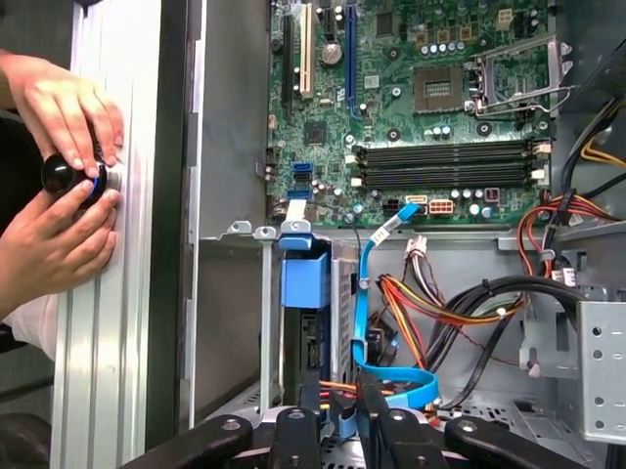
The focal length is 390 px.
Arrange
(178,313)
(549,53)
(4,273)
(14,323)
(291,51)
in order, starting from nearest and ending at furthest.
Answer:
(178,313), (549,53), (291,51), (4,273), (14,323)

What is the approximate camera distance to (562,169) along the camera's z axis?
301 millimetres

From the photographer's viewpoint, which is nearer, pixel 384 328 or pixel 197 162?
pixel 197 162

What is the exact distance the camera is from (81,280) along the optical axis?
440 mm

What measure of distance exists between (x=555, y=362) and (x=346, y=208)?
19.8cm

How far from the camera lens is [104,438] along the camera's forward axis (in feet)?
1.410

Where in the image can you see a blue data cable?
[391,375]

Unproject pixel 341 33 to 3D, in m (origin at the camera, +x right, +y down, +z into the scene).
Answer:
(0.027, -0.195, 0.364)

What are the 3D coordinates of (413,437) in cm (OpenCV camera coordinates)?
(2.5, 4.9, 9.4)

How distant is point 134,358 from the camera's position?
1.399 ft

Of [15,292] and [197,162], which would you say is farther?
[15,292]

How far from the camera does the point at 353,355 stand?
0.883ft

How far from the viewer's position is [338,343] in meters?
0.217

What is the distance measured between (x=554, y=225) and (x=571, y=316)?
0.097 m

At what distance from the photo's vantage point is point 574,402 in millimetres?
273

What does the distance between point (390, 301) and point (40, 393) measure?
1463 mm

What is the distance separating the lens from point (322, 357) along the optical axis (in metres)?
0.219

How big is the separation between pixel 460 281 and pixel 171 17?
291 millimetres
